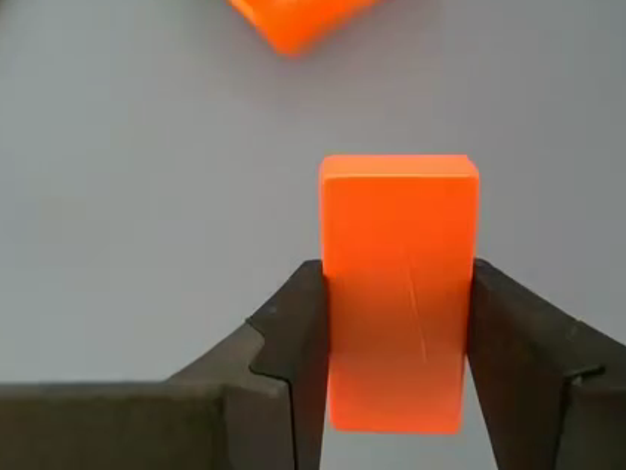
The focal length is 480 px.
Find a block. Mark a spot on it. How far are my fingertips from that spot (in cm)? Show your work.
Where the fingertips would meet: pixel (396, 291), depth ≈ 11.0 cm
Block: pixel (399, 207), depth ≈ 9.0 cm
Ahead = object depth - fingertip depth = 9.0 - 11.0 = -2.0 cm
Right of the fingertips ≈ -0.1 cm
Down from the fingertips ≈ -1.9 cm
Total distance = sqrt(ahead^2 + right^2 + down^2) = sqrt((-2.0)^2 + (-0.1)^2 + (-1.9)^2) = 2.8 cm
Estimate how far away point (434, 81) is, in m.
0.313
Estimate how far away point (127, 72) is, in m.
0.336
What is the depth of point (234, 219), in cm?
29.3
